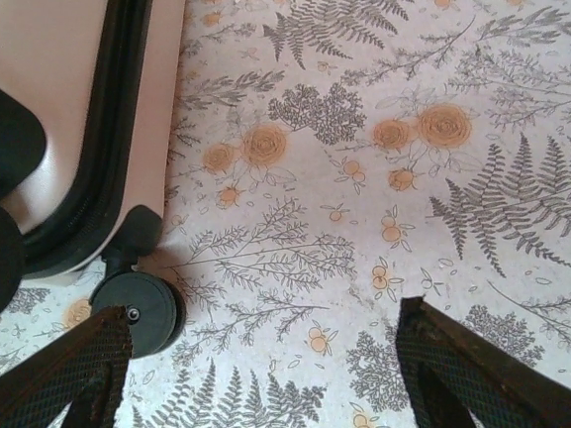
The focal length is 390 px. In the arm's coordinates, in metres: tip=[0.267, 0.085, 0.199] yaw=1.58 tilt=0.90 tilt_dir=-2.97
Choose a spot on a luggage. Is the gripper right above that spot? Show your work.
Luggage: pixel (27, 52)
Going straight down, the gripper lands at: (317, 347)
Offset right in the image ≈ -0.120 m
Offset up in the image ≈ 0.131 m
Image right, in the arm's axes = (cos(yaw), sin(yaw)) = (cos(1.58), sin(1.58)) = (-0.009, 1.000)
Image up, in the arm's axes = (-sin(yaw), cos(yaw)) = (-1.000, -0.009)
Move = offset right × image right + offset up × image up = -0.120 × (-0.009, 1.000) + 0.131 × (-1.000, -0.009) = (-0.130, -0.121) m
New position = tip + move = (0.267, 0.085) + (-0.130, -0.121) = (0.137, -0.036) m
Distance to move = √((-0.130)² + (-0.121)²) = 0.178 m
Lined up (within 0.02 m)? 0.178 ≥ 0.02, so no
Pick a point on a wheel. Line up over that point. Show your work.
Wheel: pixel (141, 309)
Going straight down, the gripper lands at: (317, 347)
Offset right in the image ≈ -0.113 m
Offset up in the image ≈ 0.024 m
Image right, in the arm's axes = (cos(yaw), sin(yaw)) = (cos(1.58), sin(1.58)) = (-0.009, 1.000)
Image up, in the arm's axes = (-sin(yaw), cos(yaw)) = (-1.000, -0.009)
Move = offset right × image right + offset up × image up = -0.113 × (-0.009, 1.000) + 0.024 × (-1.000, -0.009) = (-0.023, -0.113) m
New position = tip + move = (0.267, 0.085) + (-0.023, -0.113) = (0.244, -0.028) m
Distance to move = √((-0.023)² + (-0.113)²) = 0.115 m
Lined up before moving (within 0.02 m)? 0.115 ≥ 0.02, so no
